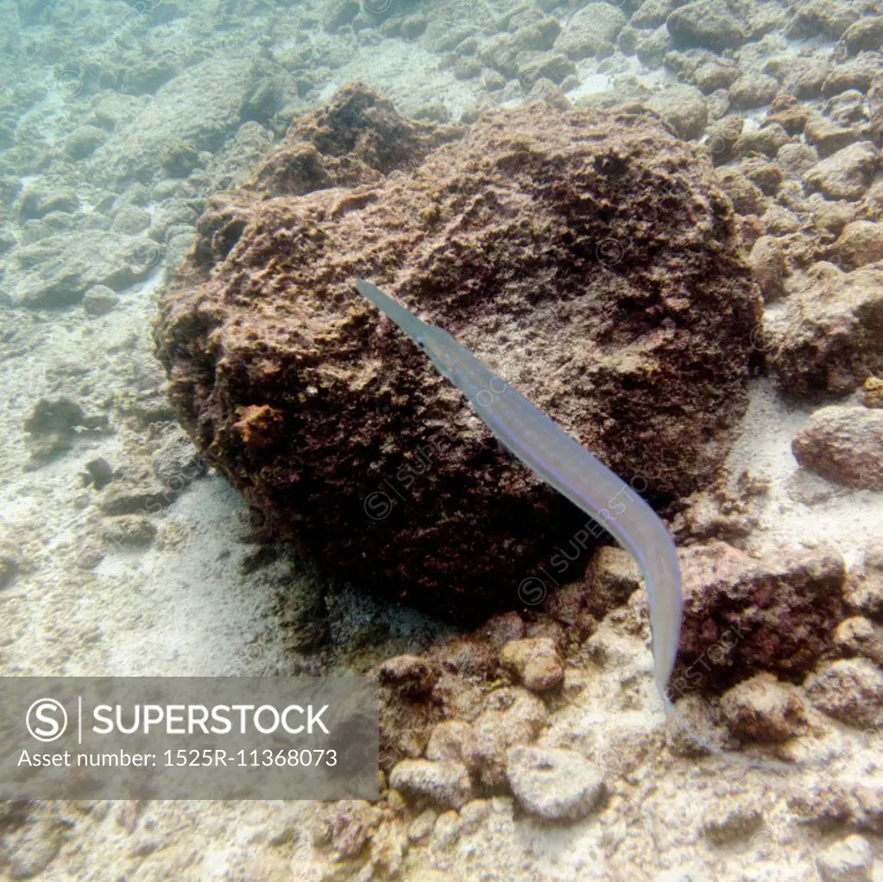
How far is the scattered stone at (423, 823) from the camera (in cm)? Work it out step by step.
Edges: (433, 809), (412, 841)
Physical size ≈ 23.3 cm
Size in the image = √((433 - 412)² + (841 - 809)²) = 38 px
Focal length ≈ 470 px
Distance from the camera = focal length × physical size / size in the image = 470 × 23.3 / 38 = 288.2 cm
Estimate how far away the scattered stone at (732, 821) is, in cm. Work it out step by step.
Edges: (702, 821), (761, 821)
Physical size ≈ 29.0 cm
Size in the image = 761 - 702 = 59 px
Distance from the camera = focal length × physical size / size in the image = 470 × 29.0 / 59 = 231.0 cm
